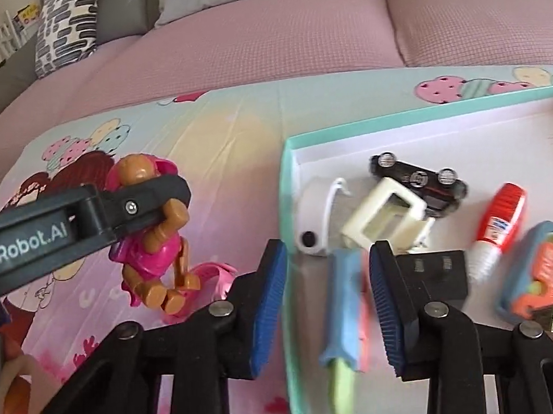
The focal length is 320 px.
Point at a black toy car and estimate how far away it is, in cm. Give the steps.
Pixel: (441, 191)
Opposite edges: (386, 152), (459, 206)
Apparent size = sqrt((459 - 386)^2 + (206 - 152)^2) = 91 px
True size ≈ 6.1 cm
Distance from the camera = focal length * true size / apparent size = 320 * 6.1 / 91 = 21.5 cm
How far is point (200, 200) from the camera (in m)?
0.272
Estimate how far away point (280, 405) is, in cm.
14.7
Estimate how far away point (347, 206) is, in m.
0.235
